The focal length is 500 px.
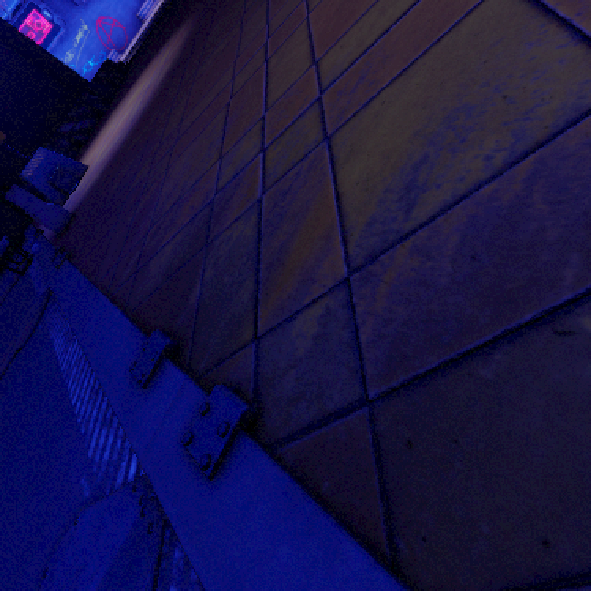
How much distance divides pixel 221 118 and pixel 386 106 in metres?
2.14

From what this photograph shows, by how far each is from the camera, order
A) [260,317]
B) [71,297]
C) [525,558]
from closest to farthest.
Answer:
[525,558]
[260,317]
[71,297]

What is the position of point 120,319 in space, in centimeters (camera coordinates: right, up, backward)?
(-108, -14, -304)

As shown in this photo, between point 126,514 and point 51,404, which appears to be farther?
point 51,404

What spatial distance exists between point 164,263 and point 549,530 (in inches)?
99.1

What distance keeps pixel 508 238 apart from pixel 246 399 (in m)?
0.95

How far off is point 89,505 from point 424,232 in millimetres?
2048

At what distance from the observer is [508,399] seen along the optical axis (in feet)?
3.55

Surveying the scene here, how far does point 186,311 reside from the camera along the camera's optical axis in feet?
8.04

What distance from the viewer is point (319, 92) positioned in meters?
2.57

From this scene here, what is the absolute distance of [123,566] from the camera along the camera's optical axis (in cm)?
194

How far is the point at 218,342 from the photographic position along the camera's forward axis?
206cm

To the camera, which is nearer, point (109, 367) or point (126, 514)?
point (126, 514)

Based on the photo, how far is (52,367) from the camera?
13.9 ft

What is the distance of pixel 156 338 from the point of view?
2.39 meters

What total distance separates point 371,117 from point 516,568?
5.24ft

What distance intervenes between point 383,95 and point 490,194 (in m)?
0.89

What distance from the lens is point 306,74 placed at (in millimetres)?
2843

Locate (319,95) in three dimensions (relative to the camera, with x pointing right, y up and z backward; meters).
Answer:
(0.12, 1.05, -2.55)

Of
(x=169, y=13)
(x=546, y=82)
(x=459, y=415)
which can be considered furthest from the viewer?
(x=169, y=13)

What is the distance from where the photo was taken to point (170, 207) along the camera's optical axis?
360 centimetres

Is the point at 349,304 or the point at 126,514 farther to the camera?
the point at 126,514

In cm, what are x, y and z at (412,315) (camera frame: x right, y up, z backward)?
(29, -4, -137)
